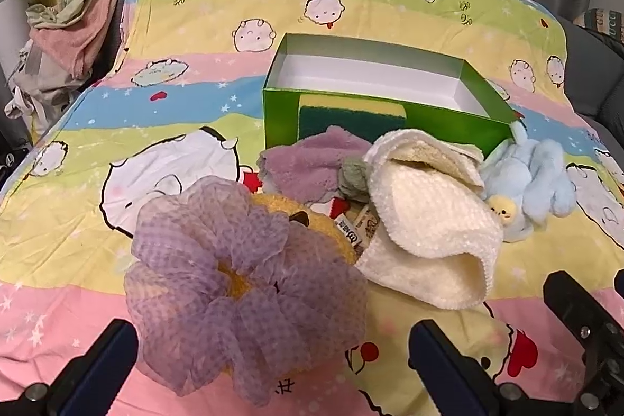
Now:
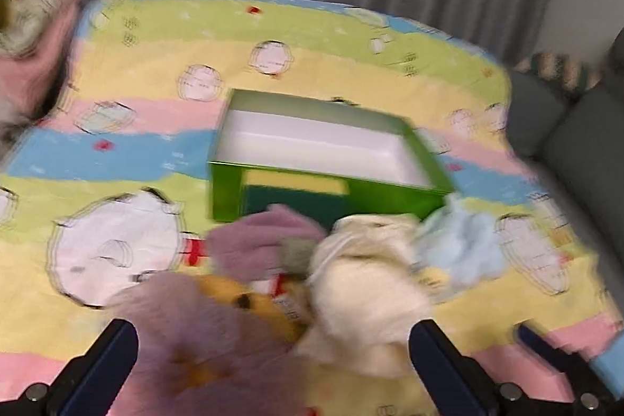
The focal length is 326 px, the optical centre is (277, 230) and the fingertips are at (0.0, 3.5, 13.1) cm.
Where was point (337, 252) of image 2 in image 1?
[394, 152]
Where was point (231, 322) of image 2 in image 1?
[282, 230]
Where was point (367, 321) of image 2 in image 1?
[431, 232]
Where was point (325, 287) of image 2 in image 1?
[382, 191]
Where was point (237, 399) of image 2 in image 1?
[282, 313]
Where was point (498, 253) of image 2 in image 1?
[568, 189]
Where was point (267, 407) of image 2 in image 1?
[316, 327]
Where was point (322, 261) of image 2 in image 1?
[378, 162]
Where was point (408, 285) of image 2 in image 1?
[475, 203]
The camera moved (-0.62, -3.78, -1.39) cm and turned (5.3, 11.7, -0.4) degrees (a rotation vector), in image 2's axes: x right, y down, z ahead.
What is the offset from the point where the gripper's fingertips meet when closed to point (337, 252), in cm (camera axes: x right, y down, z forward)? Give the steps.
Match in image 1: (394, 152)
Lens distortion: small
Corrected for the turn = (394, 152) rotated by (-5.3, -11.7, 0.4) degrees = (322, 187)
Disparity in y = 187 − 252 = -65 px
Pixels from centre = 187 − 230 = -43 px
Depth = (focal length × move down − pixels from centre × move ahead) / disparity = (326 × (-3.78) − (-43) × (-1.39)) / (-65) = (-1232.28 − 59.77) / (-65) = -1292.05 / (-65) = 19.9 cm
Right of the camera = (x − centre x) × depth / focal length = (337 − 277) × 19.9 / 326 = 3.7 cm
Down from the camera = (y − centre y) × depth / focal length = (252 − 230) × 19.9 / 326 = 1.3 cm
From the fingertips = (right, down, depth) − fingertips = (3.7, 1.3, 19.9) − (0.0, 3.5, 13.1) = (3.7, -2.2, 6.8) cm
If I closed now, would that point be between the fingertips? no
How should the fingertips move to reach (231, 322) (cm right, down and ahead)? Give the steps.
Match in image 1: (282, 230)
Lens distortion: small
Corrected for the turn = (282, 230) rotated by (-5.3, -11.7, 0.4) degrees = (214, 260)
Disparity in y = 260 − 322 = -62 px
Pixels from centre = 260 − 230 = 30 px
Depth = (focal length × move down − pixels from centre × move ahead) / disparity = (326 × (-3.78) − 30 × (-1.39)) / (-62) = (-1232.28 − (-41.7)) / (-62) = -1190.58 / (-62) = 19.2 cm
Right of the camera ≈ -2.8 cm
Down from the camera ≈ 5.6 cm
From the fingertips = (right, down, depth) − fingertips = (-2.8, 5.6, 19.2) − (0.0, 3.5, 13.1) = (-2.8, 2.1, 6.1) cm
If I closed now, would that point be between the fingertips? no
